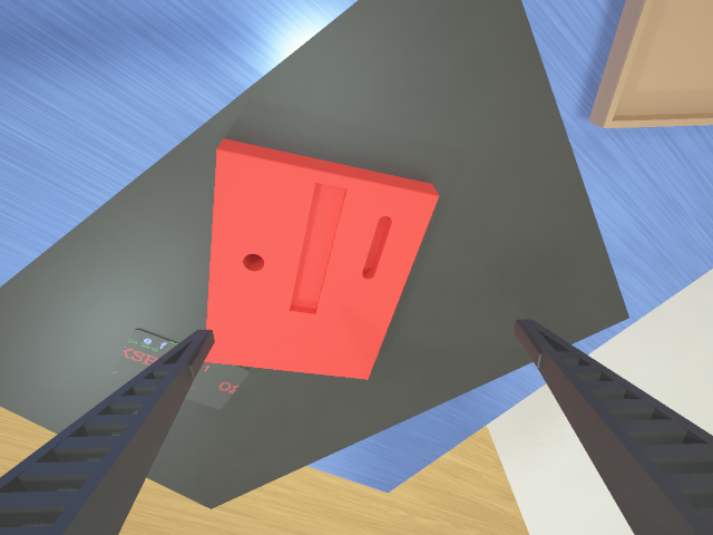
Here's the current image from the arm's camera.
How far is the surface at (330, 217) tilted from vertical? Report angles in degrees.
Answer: 90
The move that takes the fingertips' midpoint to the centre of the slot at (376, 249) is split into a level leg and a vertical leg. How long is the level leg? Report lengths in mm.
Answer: 33
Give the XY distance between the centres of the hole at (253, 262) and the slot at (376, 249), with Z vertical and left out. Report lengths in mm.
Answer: 72
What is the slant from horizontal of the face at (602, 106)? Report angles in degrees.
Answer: 90
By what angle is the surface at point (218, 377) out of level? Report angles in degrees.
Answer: 0
